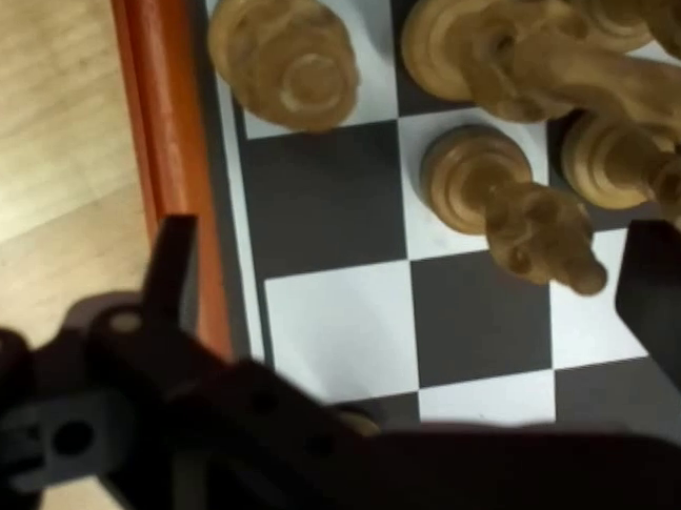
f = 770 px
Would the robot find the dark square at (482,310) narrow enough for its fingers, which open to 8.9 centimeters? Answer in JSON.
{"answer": true}
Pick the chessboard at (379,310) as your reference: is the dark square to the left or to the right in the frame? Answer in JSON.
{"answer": "right"}
